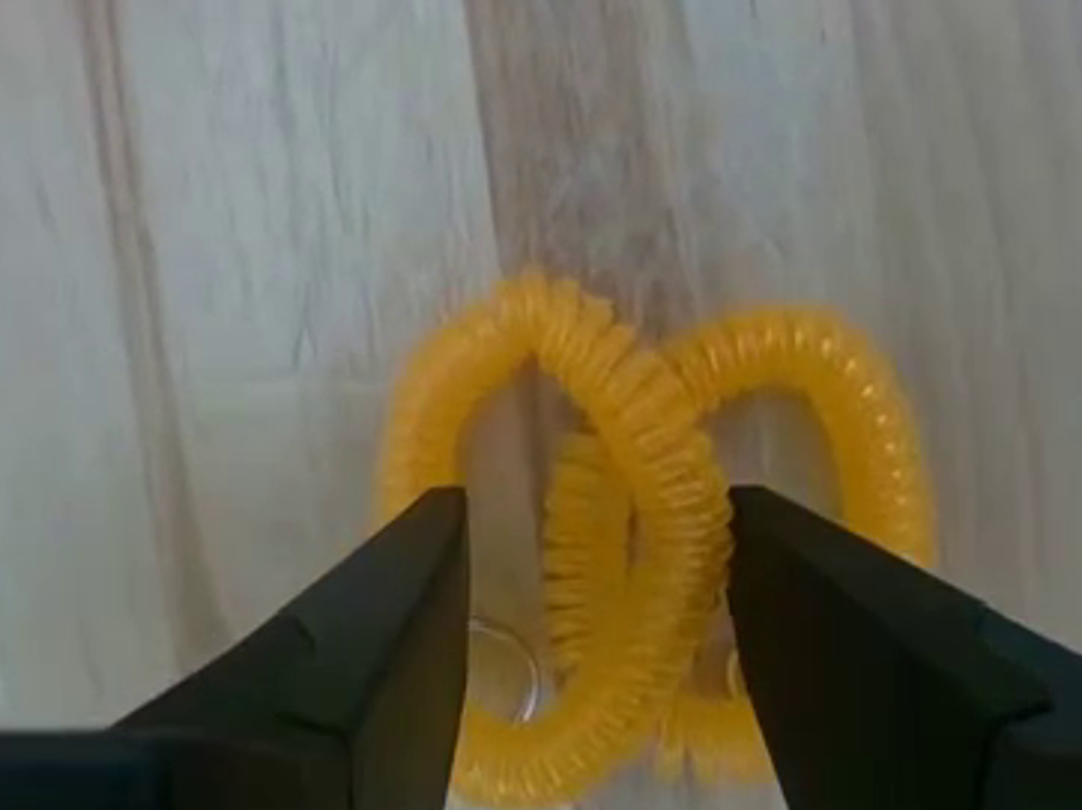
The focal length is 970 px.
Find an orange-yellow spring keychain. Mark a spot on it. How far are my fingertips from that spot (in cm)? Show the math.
Where the fingertips would meet: at (588, 519), depth ≈ 11.0 cm
Orange-yellow spring keychain: at (632, 593), depth ≈ 11.3 cm
Forward = object depth − fingertip depth = 11.3 − 11.0 = 0.3 cm
Right of the fingertips ≈ 0.5 cm
Down from the fingertips ≈ 0.9 cm
Distance = √(forward² + right² + down²) = √(0.3² + 0.5² + 0.9²) = 1.1 cm
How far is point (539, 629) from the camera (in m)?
0.123
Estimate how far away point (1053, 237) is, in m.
0.125
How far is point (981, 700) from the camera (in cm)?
6.0
